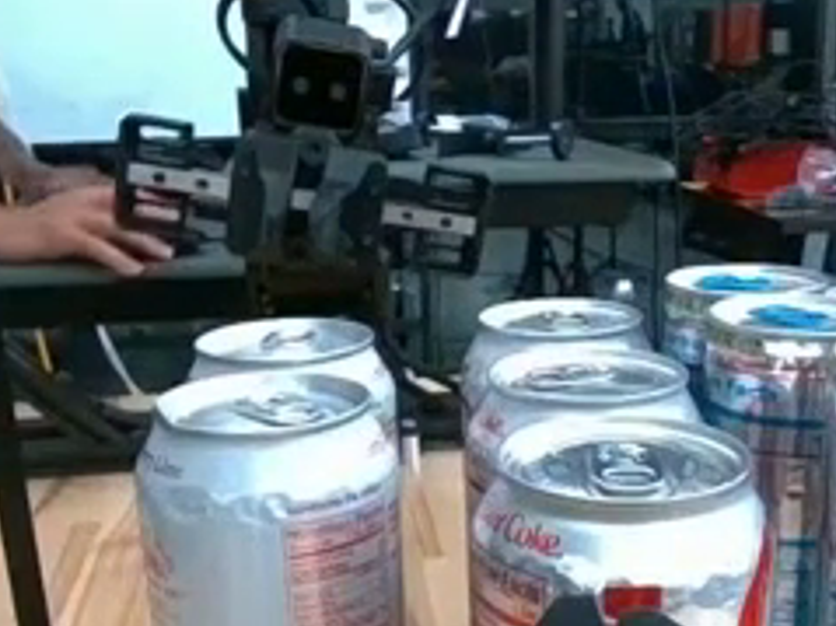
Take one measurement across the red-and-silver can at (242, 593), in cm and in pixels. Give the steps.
Real size ≈ 6.2 cm
Edges: (150, 595), (405, 590)
Apparent size = √((405 − 150)² + (595 − 590)²) = 255 px
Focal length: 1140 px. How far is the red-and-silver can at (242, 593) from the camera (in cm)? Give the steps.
Depth = focal length × real size ÷ apparent size = 1140 × 6.2 ÷ 255 = 27.7 cm
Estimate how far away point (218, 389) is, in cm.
29.5
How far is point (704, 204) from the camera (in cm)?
306.8
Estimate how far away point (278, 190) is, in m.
0.52
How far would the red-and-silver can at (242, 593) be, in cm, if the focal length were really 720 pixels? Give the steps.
Depth = focal length × real size ÷ apparent size = 720 × 6.2 ÷ 255 = 17.5 cm
